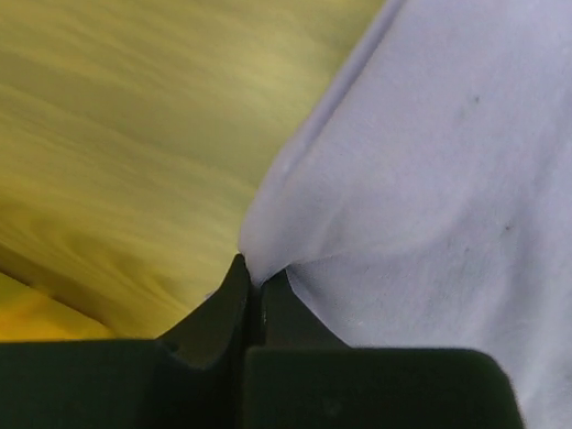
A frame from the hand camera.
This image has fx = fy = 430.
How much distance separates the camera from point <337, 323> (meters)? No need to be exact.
About 0.18 m.
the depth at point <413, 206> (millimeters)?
I'd say 163 mm.
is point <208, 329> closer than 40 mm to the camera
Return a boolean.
false
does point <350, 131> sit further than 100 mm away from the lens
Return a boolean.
true
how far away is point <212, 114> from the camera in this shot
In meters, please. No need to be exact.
Roughly 0.19 m from the viewpoint.
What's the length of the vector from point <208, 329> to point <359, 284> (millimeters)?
About 102 mm apart.
